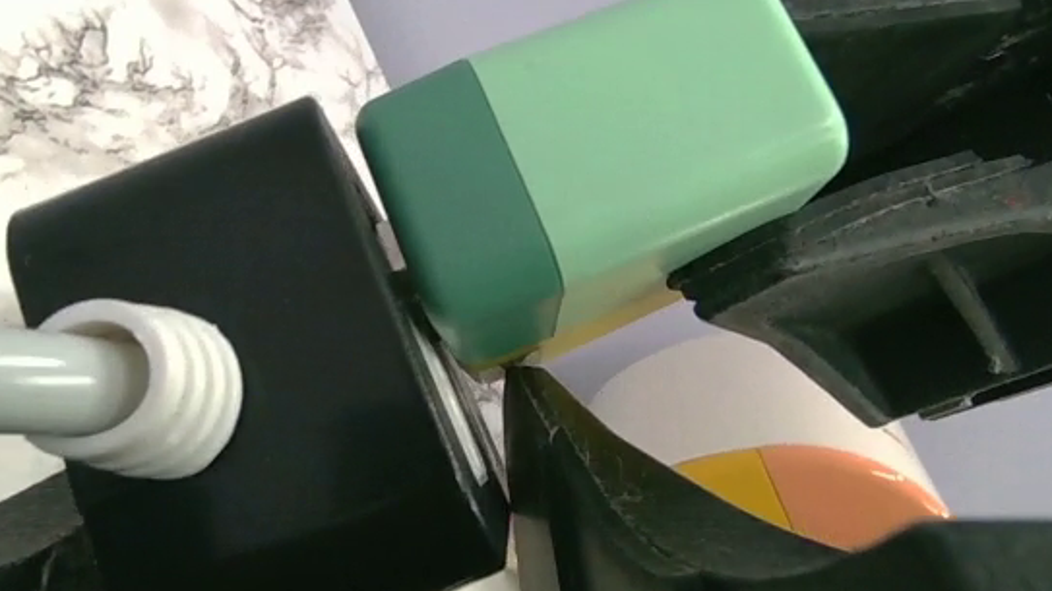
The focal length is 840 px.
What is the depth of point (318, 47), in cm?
58.8
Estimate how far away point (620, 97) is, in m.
0.085
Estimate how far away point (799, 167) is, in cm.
8.5
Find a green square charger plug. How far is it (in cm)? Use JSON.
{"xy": [582, 155], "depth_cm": 8.4}
